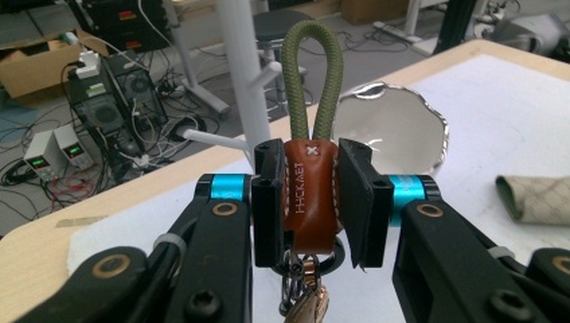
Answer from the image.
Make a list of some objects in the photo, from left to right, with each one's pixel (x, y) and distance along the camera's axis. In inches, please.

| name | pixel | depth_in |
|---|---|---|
| cardboard box | [22, 76] | 71.6 |
| white power supply | [43, 154] | 49.8 |
| white power supply | [67, 141] | 52.3 |
| black electronic equipment | [98, 101] | 47.1 |
| black electronic equipment | [125, 24] | 86.5 |
| black electronic equipment | [133, 81] | 56.6 |
| white metal stand | [190, 82] | 67.8 |
| white metal stand | [248, 80] | 7.4 |
| white bowl | [405, 135] | 13.7 |
| white metal stand | [408, 34] | 88.6 |
| beige cloth | [527, 199] | 12.0 |

